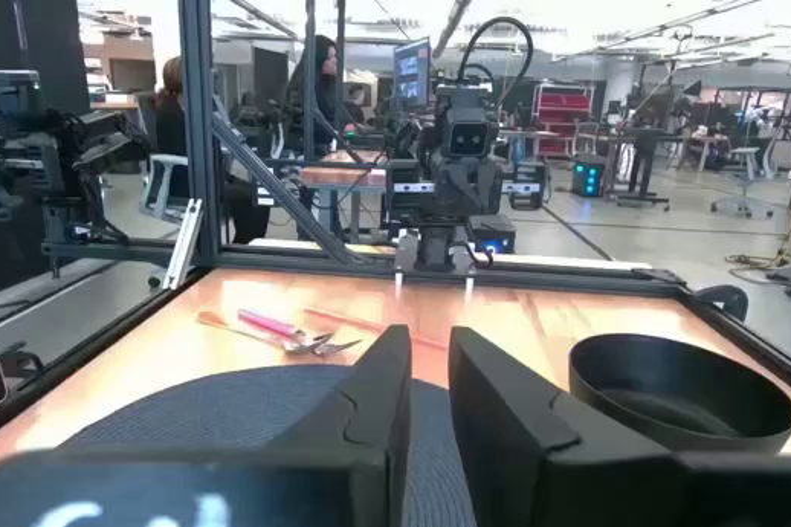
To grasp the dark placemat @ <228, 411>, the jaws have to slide left.
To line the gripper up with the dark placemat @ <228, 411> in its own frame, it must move 205 mm down.
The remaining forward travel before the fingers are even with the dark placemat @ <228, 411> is 254 mm.
